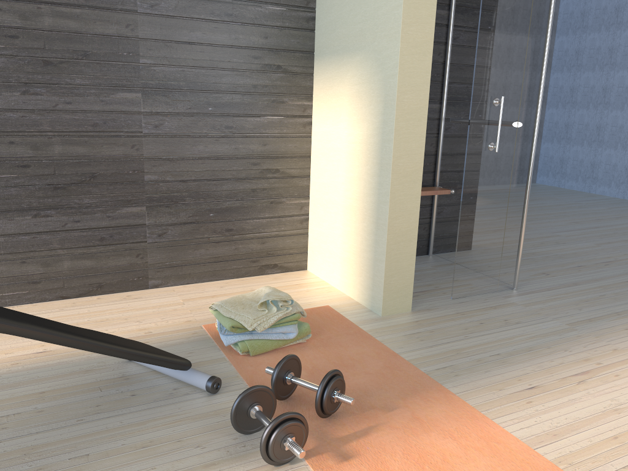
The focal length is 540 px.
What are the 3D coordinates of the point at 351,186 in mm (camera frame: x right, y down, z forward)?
(213, -275, 3064)

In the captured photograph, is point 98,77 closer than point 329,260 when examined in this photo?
Yes

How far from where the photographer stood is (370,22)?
9.10 ft

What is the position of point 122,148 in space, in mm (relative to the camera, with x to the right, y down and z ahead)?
(-1036, -472, 2939)

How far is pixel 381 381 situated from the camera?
222cm

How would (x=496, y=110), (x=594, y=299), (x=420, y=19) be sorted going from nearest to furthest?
(x=420, y=19) → (x=496, y=110) → (x=594, y=299)

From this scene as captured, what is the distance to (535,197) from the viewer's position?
7010mm

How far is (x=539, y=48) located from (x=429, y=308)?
1.57m

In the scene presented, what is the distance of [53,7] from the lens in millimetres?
2646

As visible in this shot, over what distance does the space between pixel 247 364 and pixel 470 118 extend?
1729mm

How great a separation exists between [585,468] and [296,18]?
8.85 feet

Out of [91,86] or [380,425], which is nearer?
[380,425]

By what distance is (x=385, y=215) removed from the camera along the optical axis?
2.79m

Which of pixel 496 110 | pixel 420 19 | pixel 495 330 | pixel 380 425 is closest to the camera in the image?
pixel 380 425

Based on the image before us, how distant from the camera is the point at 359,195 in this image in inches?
118

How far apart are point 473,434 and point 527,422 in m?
0.24

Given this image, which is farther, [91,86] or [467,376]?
[91,86]

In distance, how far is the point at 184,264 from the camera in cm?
326

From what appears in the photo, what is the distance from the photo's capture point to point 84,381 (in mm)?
2143

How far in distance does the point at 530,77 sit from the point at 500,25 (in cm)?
37

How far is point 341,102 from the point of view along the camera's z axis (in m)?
3.09

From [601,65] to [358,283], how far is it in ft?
19.8

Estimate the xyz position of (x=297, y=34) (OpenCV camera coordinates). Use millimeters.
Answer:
(-97, -1203, 3248)
